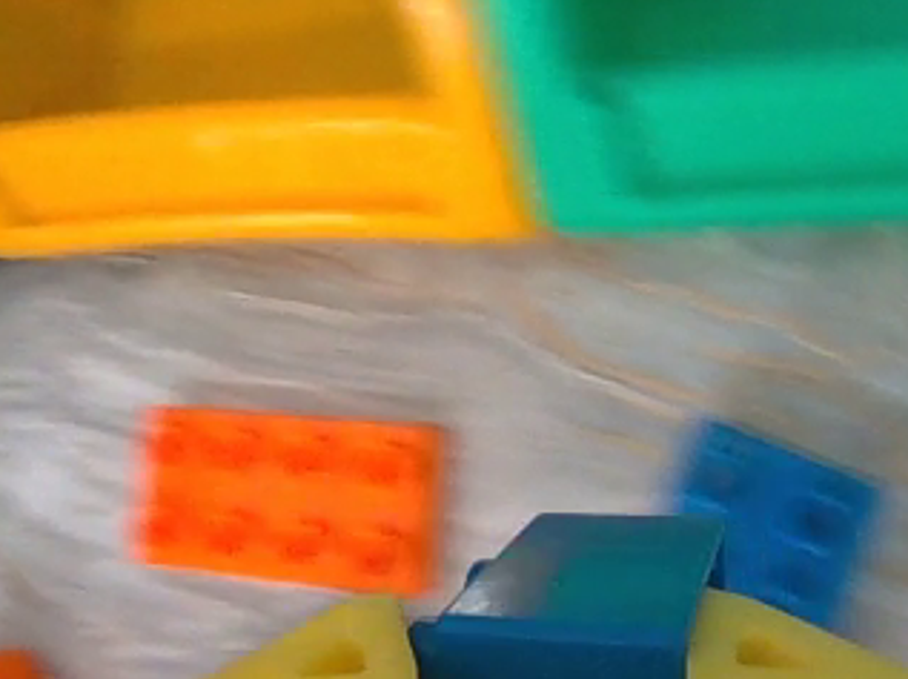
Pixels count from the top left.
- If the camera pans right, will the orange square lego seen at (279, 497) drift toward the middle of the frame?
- no
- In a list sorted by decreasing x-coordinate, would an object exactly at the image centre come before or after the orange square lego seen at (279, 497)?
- before
